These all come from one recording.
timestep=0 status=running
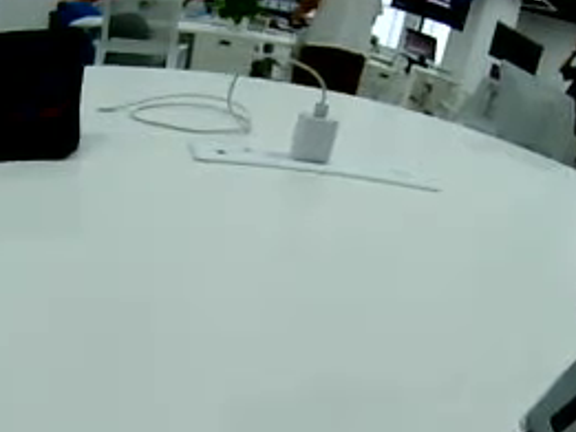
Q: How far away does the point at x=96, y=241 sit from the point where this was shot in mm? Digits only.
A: 286
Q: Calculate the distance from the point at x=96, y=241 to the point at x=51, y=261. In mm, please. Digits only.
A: 36
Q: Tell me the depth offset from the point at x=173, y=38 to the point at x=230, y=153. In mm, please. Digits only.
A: -2263
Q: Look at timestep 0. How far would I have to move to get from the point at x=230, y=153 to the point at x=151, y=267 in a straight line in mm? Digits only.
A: 239
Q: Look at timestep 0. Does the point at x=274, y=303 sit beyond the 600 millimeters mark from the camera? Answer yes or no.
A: No
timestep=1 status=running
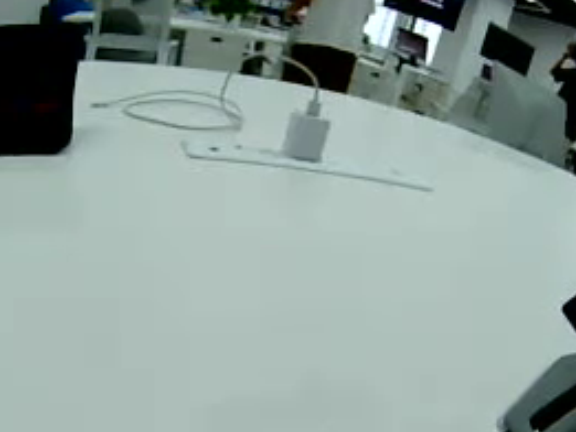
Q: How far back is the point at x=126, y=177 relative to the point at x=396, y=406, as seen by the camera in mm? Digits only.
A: 169
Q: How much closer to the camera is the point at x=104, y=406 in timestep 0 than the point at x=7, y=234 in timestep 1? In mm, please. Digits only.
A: 95
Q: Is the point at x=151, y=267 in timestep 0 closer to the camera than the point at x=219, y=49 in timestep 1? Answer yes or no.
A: Yes
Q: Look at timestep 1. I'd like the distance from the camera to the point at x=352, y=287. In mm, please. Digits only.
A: 306
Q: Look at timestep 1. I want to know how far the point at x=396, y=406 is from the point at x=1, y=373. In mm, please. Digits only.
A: 189
